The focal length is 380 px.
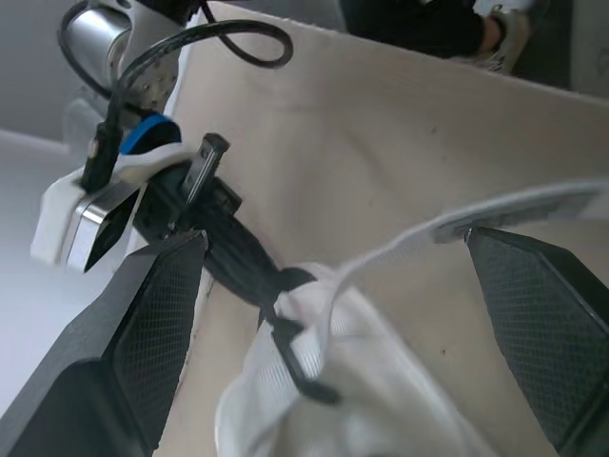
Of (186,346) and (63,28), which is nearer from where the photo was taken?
(186,346)

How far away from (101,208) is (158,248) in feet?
0.339

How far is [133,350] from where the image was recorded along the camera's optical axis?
0.061 metres

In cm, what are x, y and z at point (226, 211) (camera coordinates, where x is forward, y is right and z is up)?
(22.8, -4.8, 0.9)

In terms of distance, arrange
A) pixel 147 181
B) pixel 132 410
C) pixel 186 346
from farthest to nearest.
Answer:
pixel 147 181, pixel 186 346, pixel 132 410

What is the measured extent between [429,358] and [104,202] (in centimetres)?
16.4

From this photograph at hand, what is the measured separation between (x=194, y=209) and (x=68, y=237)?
68 mm

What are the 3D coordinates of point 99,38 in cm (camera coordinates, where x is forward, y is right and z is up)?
(22.9, -12.8, 11.6)

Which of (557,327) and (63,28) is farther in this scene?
(63,28)

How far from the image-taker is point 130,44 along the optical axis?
0.224 meters

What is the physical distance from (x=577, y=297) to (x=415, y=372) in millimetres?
122

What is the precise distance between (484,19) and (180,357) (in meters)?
1.066

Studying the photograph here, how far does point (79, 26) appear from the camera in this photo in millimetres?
232

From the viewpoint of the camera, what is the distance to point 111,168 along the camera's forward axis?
182mm

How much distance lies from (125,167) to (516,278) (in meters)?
0.191

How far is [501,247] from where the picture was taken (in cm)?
8.6

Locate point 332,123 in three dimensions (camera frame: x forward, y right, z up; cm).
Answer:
(27.2, 1.9, 7.5)

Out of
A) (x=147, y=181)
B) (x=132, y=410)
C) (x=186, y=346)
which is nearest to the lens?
(x=132, y=410)

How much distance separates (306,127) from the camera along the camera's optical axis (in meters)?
0.299

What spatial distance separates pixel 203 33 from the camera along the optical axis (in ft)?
0.623

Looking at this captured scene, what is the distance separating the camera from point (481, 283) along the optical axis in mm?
95

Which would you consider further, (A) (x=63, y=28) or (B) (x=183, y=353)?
(A) (x=63, y=28)

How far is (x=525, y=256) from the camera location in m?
0.077
